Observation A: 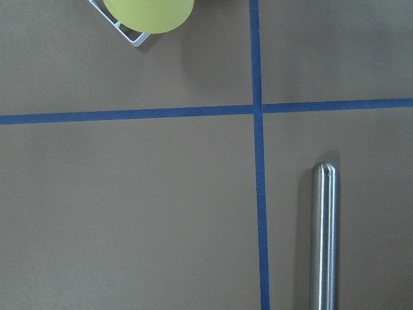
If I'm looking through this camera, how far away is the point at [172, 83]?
32 centimeters
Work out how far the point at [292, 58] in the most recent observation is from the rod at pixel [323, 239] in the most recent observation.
20 centimeters
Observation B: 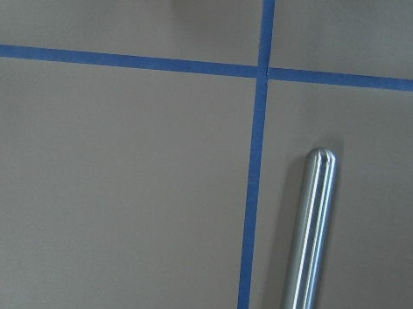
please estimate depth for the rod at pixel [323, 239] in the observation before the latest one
32 centimeters
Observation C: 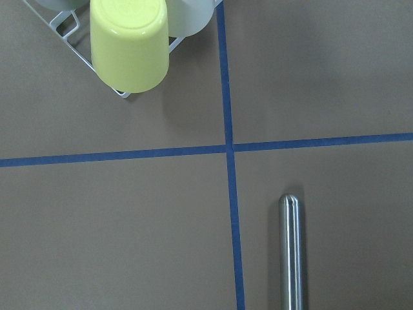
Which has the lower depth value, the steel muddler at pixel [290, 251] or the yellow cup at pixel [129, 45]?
the yellow cup
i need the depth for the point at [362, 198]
37 centimeters
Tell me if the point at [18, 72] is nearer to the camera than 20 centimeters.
no
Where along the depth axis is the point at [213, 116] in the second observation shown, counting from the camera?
34 centimeters
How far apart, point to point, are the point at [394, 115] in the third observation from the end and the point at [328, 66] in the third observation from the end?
9 centimeters
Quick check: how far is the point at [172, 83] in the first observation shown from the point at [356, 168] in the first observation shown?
22 centimeters
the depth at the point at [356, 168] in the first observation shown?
33 centimeters
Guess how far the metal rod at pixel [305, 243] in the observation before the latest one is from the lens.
34 centimeters
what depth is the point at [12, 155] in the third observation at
37 centimeters
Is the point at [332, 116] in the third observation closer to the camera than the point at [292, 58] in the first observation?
no
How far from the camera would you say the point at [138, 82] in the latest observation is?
28 centimeters
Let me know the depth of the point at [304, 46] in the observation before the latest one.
35 centimeters
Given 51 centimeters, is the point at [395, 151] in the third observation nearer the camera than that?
yes
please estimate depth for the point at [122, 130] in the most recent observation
38 centimeters
